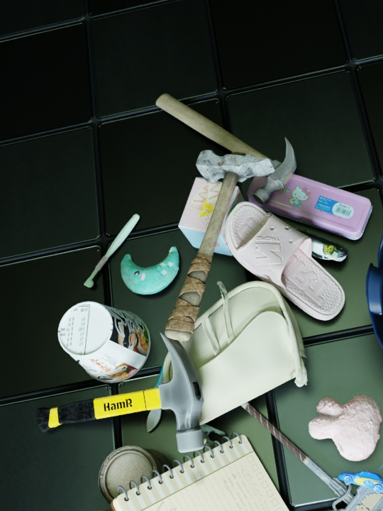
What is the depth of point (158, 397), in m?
0.967
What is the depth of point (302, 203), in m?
1.101
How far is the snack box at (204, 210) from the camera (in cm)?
109.5
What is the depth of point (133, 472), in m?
0.939
